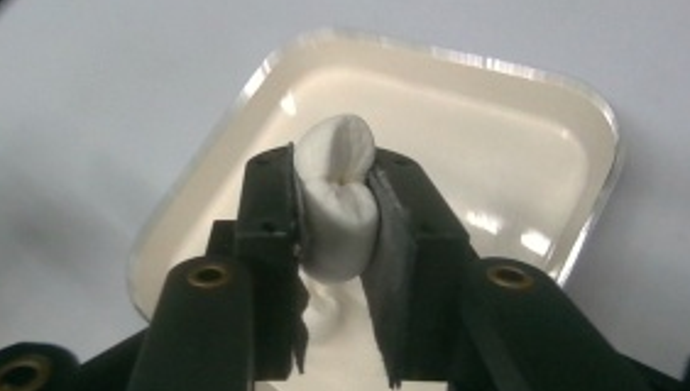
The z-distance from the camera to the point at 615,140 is 7.0 inches.
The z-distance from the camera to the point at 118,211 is 10.2 inches.
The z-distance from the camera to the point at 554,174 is 7.8 inches.
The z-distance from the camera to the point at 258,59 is 11.0 inches.
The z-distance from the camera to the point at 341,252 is 3.8 inches.
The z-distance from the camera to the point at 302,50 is 9.8 inches.
